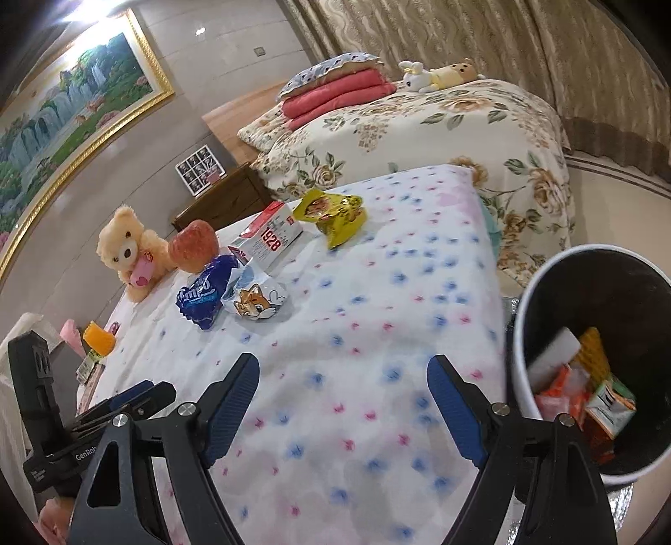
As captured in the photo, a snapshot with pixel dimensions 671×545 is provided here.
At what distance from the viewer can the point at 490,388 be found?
117mm

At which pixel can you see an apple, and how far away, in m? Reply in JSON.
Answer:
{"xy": [193, 247], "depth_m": 0.361}

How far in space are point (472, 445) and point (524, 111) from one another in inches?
34.91

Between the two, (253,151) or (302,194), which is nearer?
(302,194)

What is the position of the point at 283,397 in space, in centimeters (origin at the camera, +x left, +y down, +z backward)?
(4.0, 7.7, -16.7)

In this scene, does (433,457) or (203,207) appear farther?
(203,207)

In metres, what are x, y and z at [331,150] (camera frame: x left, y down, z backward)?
(0.040, -0.562, -0.954)

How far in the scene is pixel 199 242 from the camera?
367 millimetres

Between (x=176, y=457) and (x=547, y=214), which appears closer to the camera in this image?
(x=176, y=457)

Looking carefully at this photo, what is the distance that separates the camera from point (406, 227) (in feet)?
0.795

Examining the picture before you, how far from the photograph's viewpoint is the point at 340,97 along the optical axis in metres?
1.028

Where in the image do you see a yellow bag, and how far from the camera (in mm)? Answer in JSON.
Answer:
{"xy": [333, 213], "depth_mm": 252}

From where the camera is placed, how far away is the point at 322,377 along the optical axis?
168 millimetres

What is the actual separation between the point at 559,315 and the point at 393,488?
8.89 inches

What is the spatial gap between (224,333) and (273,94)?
1950mm

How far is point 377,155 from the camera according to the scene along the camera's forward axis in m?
0.820

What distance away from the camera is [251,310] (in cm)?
21.9

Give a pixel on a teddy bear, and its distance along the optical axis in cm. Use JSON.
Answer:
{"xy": [128, 251], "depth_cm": 39.4}

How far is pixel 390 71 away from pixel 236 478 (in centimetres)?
215.4

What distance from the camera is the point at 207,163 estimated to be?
1.275 m

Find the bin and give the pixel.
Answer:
(600, 359)

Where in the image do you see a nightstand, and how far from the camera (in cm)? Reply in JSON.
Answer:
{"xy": [227, 202], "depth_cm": 125.9}

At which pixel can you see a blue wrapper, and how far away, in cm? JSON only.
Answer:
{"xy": [200, 297], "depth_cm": 25.6}
